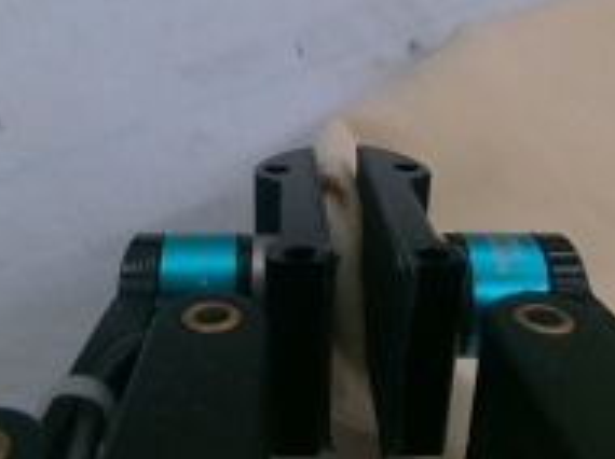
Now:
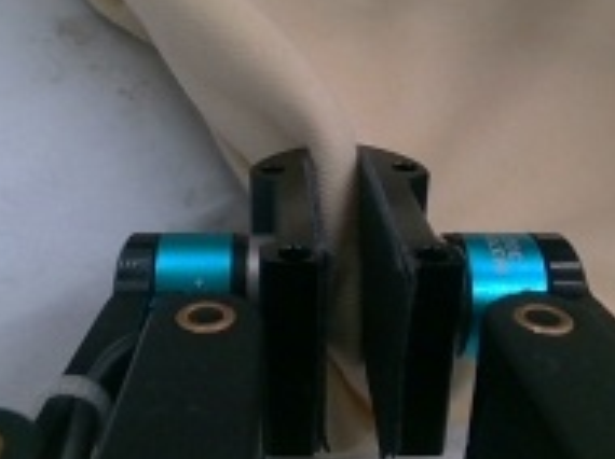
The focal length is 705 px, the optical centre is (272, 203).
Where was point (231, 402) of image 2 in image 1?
on the gripper
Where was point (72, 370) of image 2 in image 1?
on the gripper
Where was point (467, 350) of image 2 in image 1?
on the gripper
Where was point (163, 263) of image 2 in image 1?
moved
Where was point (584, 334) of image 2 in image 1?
on the gripper
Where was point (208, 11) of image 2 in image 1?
out of view
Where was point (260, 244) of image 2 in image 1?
on the gripper
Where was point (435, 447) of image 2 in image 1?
on the gripper
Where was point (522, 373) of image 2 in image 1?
on the gripper
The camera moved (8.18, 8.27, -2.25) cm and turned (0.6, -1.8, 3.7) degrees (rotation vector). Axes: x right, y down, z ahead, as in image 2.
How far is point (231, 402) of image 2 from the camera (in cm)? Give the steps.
Match in image 1: it moves with the camera, so can't triangulate
Estimated depth ≈ 6.2 cm
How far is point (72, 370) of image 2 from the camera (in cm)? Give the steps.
Match in image 1: it moves with the camera, so can't triangulate
Estimated depth ≈ 7.4 cm
